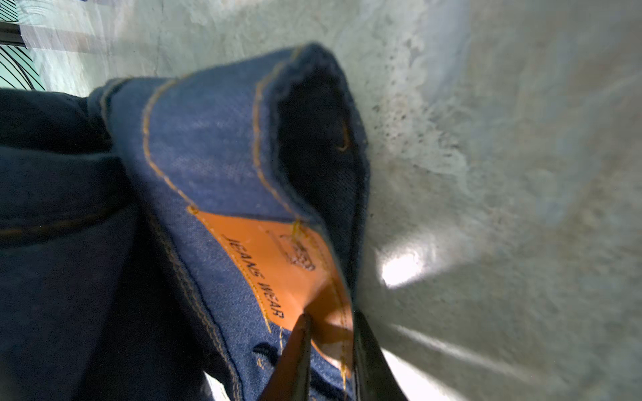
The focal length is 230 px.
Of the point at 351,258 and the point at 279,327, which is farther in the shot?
the point at 279,327

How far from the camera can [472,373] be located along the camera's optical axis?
0.232 feet

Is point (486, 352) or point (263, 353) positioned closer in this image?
point (486, 352)

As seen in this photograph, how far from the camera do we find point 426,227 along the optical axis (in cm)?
6.6

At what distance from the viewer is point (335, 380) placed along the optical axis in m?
0.095

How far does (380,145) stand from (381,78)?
1.7 cm

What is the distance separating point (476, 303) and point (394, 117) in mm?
54

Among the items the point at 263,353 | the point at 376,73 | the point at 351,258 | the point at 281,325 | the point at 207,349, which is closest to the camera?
the point at 376,73

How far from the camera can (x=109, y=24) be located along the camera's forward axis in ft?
0.539

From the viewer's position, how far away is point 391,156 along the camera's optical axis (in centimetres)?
6.6

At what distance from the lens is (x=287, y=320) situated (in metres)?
0.100

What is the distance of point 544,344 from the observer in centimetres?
5.7

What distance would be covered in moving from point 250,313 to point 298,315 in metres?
0.035

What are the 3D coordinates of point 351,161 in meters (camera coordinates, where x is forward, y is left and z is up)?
(0.071, -0.007, 0.010)

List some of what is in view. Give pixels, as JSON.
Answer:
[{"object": "trousers", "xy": [209, 155]}]

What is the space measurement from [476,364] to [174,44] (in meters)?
0.186

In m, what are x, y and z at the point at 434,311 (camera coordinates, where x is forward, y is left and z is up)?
(0.073, -0.034, -0.034)

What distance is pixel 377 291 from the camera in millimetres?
84
